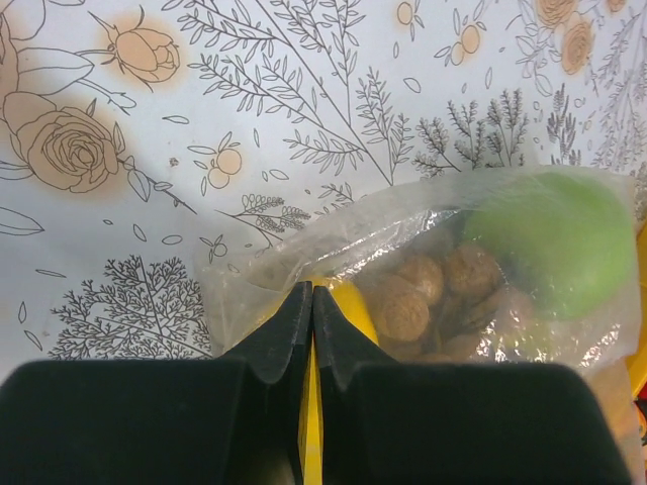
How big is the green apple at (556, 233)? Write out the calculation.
Actual span ~ 6.7 cm
Edges: (508, 186), (616, 291)
Span in pixels = sqrt((616 - 508)**2 + (291 - 186)**2) = 151 px
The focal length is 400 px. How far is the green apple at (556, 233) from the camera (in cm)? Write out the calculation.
Distance = focal length * actual span / span in pixels = 400 * 6.7 / 151 = 17.7 cm
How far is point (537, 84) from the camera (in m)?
0.22
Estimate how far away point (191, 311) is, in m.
0.17
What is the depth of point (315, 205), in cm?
18.0
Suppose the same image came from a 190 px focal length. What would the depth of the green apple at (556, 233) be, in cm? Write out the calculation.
Distance = focal length * actual span / span in pixels = 190 * 6.7 / 151 = 8.4 cm
